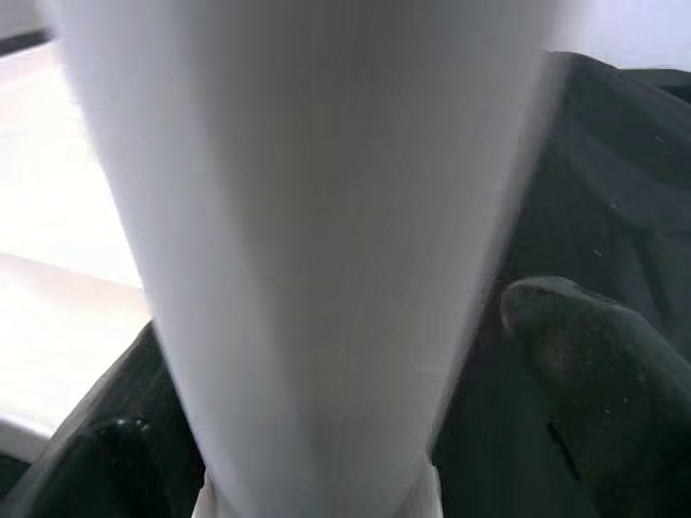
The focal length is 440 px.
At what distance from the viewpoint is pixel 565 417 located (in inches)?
2.91

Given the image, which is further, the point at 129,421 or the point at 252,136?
the point at 252,136

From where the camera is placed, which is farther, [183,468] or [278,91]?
[278,91]

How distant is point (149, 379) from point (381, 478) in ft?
0.123

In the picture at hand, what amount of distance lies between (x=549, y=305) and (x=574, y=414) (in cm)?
2.0

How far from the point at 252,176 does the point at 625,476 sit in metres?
0.082

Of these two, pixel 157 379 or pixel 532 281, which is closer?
pixel 157 379

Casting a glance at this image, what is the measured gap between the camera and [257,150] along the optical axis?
90 millimetres

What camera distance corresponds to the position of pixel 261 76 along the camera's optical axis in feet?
0.285

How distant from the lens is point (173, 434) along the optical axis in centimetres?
6.3

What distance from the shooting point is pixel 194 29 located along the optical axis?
88 millimetres

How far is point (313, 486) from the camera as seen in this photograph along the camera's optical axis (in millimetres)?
64

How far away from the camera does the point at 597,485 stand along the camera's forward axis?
66 mm

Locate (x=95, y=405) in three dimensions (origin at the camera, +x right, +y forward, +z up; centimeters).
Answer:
(-3.3, 5.7, -2.0)

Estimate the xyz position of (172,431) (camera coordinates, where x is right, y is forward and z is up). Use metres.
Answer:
(-0.025, 0.063, -0.026)

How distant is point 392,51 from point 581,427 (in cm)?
7.2

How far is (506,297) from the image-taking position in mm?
101

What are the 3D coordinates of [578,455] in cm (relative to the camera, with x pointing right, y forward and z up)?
(3.7, 6.9, -3.2)

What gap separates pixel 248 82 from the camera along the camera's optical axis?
0.287ft

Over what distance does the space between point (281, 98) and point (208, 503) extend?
72 millimetres
